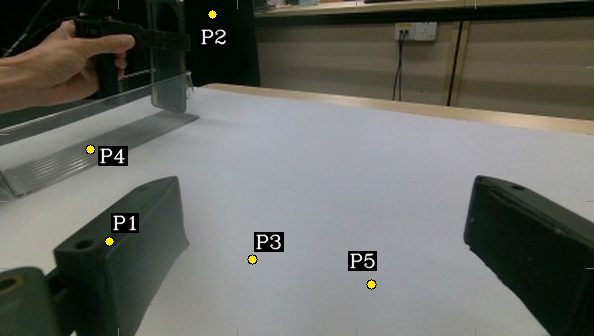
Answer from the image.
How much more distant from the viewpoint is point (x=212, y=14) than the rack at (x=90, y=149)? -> Depth difference is 97.3 centimeters.
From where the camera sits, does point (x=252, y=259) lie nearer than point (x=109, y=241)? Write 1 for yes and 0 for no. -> 0
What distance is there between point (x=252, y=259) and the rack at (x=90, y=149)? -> About 28.0 centimeters.
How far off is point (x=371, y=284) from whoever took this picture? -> Maybe 19.3 centimeters.
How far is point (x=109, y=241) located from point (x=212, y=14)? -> About 149.7 centimeters, straight-line.
